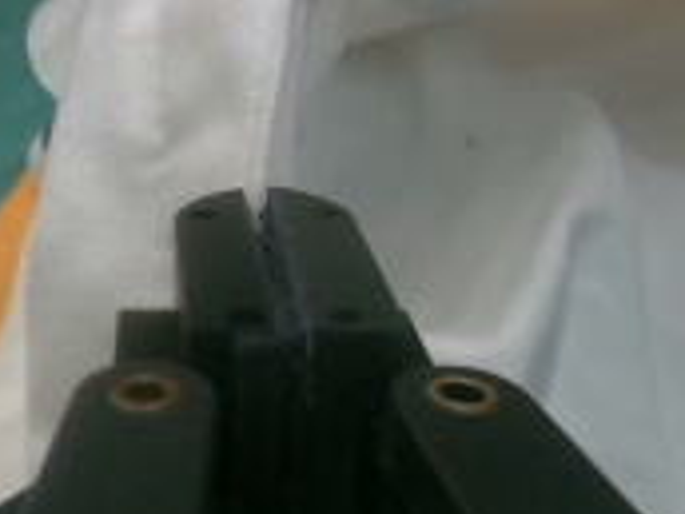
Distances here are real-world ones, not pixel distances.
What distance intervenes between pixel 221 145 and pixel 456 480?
0.064 metres

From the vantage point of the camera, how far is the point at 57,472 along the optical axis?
0.065m

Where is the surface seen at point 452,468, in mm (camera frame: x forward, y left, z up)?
(71, -9, -17)

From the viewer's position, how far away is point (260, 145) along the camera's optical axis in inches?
4.57

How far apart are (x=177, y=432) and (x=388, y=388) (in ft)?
0.081

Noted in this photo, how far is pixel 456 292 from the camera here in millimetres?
236

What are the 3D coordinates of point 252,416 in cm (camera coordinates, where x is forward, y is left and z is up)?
(8.6, 0.9, -1.6)

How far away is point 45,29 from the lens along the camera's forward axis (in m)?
0.291

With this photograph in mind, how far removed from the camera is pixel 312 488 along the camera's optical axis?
0.286 ft

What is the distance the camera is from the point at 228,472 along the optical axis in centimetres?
8.4

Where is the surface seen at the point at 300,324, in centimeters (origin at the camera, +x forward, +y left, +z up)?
(8.9, 0.5, -0.7)

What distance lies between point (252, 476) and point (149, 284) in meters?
0.037

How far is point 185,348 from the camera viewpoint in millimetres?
88

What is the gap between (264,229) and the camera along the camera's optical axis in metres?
0.111

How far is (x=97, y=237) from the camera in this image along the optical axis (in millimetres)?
118

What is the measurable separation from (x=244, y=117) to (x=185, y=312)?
3.8 cm
